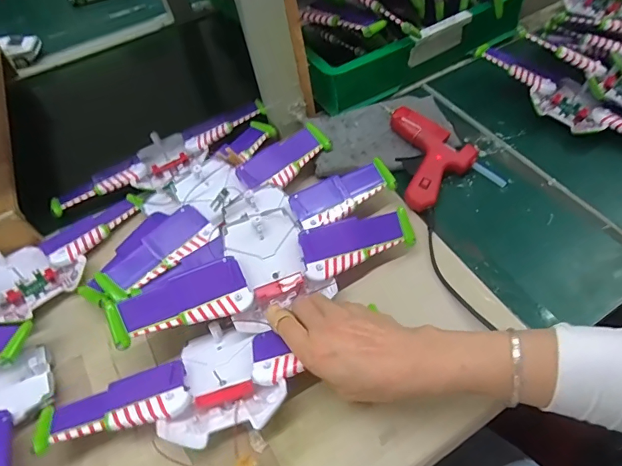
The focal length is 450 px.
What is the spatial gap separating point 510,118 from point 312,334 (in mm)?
409

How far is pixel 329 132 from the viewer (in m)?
0.57

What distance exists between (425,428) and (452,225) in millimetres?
225

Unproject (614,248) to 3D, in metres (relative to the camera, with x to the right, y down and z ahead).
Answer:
(0.322, 0.016, 0.450)

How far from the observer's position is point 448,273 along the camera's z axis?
1.497 feet

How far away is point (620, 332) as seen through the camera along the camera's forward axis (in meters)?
0.32

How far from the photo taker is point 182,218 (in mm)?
484

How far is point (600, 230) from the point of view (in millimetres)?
464

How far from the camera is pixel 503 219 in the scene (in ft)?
1.62

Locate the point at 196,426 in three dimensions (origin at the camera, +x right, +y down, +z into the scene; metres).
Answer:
(-0.094, 0.159, 0.376)

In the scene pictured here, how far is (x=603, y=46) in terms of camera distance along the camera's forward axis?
548 mm

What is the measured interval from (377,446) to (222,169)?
33.5 centimetres

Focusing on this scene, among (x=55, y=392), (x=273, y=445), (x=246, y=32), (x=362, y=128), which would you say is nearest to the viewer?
(x=273, y=445)

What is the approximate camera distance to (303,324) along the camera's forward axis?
0.39m

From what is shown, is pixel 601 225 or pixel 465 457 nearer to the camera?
pixel 601 225

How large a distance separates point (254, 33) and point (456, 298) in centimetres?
36.5

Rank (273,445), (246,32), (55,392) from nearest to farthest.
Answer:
(273,445) < (55,392) < (246,32)

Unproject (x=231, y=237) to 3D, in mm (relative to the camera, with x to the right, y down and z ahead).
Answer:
(-76, 4, 439)

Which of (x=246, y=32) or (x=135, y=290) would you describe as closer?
(x=135, y=290)

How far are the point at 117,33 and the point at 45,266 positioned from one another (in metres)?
0.55

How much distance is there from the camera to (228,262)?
0.43 m

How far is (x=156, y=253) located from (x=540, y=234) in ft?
1.34

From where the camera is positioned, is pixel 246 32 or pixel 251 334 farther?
pixel 246 32
